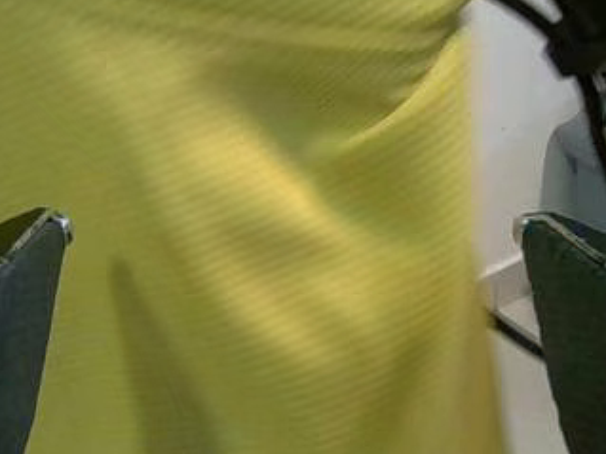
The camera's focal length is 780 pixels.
**Question:** Which one's nearer, the spot at (x=595, y=12) or the spot at (x=574, y=413)?
**Answer:** the spot at (x=574, y=413)

**Question:** Find the distance between the spot at (x=14, y=426) and the spot at (x=574, y=413).
**Answer:** 2.6in

**Question:** depth from camera for the spot at (x=574, y=380)
**Answer:** 3.9in

